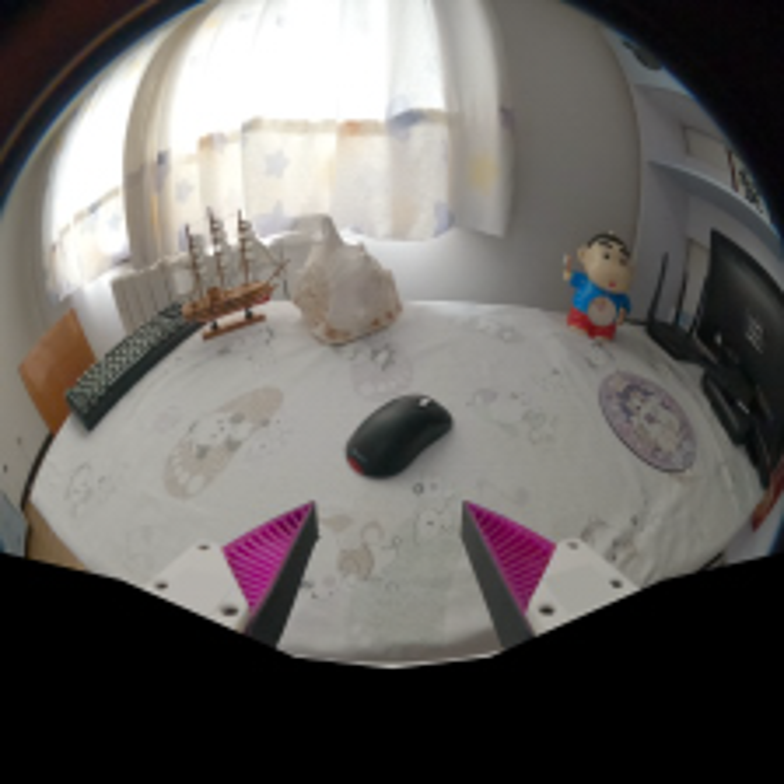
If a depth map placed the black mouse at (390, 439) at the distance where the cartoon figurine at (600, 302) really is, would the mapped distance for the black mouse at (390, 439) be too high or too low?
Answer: too high
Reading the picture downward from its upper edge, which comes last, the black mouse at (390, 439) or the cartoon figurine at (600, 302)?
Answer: the black mouse
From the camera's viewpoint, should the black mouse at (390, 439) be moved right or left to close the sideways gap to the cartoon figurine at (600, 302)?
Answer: right
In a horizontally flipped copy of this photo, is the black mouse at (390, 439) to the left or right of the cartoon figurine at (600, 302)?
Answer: right
